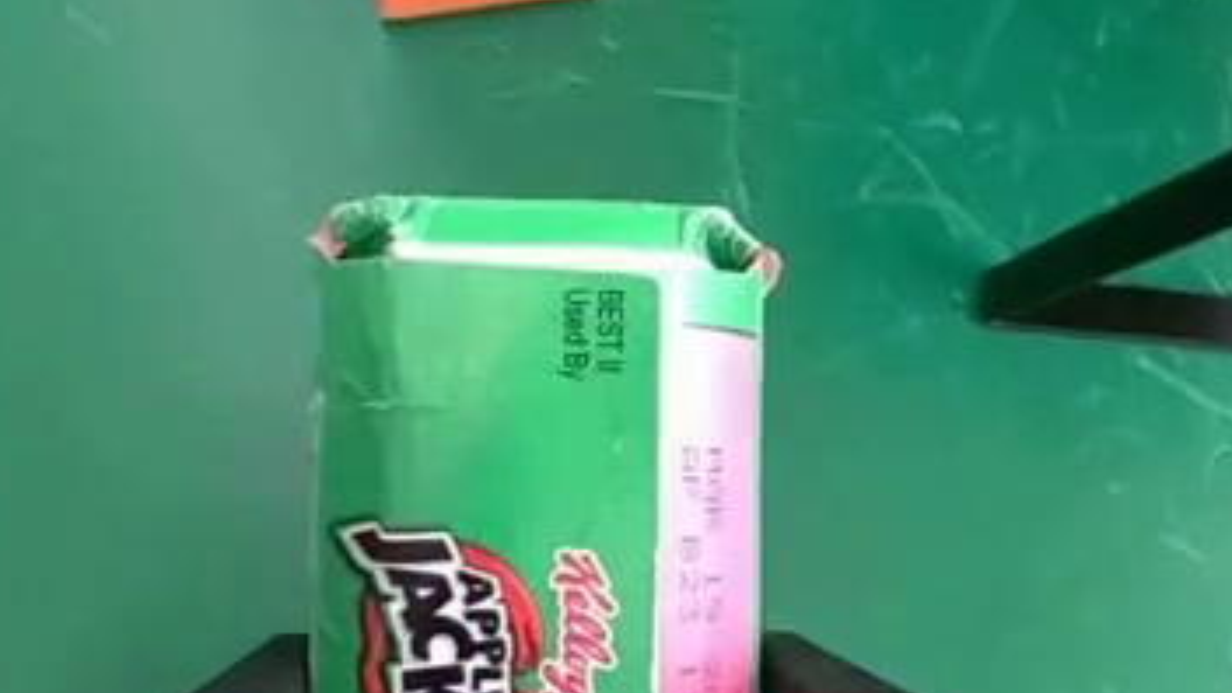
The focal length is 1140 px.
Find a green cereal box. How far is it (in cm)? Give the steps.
Position in the image: (540, 327)
Edge pixels: (314, 641), (755, 649)
Apparent size = sqrt((755 - 314)^2 + (649 - 641)^2) = 441 px
Actual size ≈ 3.8 cm
Distance from the camera = focal length * actual size / apparent size = 1140 * 3.8 / 441 = 9.8 cm
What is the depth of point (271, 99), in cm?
21.9
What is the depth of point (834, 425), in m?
0.218
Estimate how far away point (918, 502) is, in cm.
21.7
